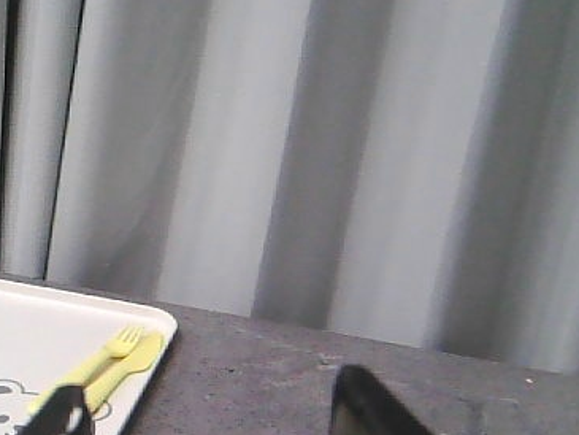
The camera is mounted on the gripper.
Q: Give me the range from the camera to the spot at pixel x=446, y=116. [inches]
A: In this image, the depth of the spot at pixel x=446, y=116 is roughly 29.0 in.
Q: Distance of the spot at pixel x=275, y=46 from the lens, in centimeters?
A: In camera coordinates, the spot at pixel x=275, y=46 has a depth of 72.1 cm.
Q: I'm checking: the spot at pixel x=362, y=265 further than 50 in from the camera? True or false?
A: false
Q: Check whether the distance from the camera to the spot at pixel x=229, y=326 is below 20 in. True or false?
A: false
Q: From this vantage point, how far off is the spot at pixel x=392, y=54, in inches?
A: The spot at pixel x=392, y=54 sits 29.4 in from the camera.
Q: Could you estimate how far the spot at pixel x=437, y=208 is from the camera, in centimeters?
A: From the viewpoint of this photo, the spot at pixel x=437, y=208 is 75.6 cm away.
